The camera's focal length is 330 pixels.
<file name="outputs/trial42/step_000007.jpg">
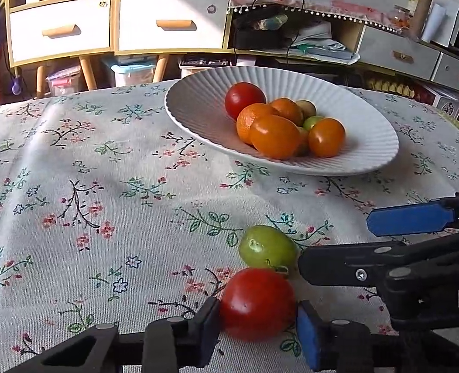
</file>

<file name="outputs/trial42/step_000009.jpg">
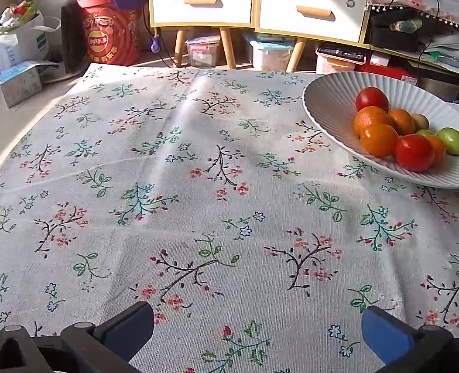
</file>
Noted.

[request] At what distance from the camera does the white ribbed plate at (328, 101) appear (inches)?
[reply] The white ribbed plate at (328, 101) sits about 13.0 in away.
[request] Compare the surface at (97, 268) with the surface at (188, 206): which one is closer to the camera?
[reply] the surface at (97, 268)
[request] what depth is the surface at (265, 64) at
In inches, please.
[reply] I'd estimate 47.0 in.
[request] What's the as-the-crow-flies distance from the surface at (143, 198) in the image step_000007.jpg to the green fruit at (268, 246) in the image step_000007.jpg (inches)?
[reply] ~3.7 in
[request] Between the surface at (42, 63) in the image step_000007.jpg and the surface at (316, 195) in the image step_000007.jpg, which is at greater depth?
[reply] The surface at (42, 63) in the image step_000007.jpg, it's more distant.
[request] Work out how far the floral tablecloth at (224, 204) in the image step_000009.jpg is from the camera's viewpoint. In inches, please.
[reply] It's roughly 10.1 in from the lens.
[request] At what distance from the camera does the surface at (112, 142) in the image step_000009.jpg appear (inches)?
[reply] 12.4 in or so.
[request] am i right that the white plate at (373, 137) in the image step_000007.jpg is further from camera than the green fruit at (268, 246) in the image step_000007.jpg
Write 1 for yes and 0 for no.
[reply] 1
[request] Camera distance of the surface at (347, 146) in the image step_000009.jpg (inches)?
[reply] Around 9.7 in.
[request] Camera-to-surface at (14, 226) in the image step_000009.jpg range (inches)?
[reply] About 9.5 in.
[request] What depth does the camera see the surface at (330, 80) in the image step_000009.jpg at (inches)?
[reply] 13.8 in, roughly.
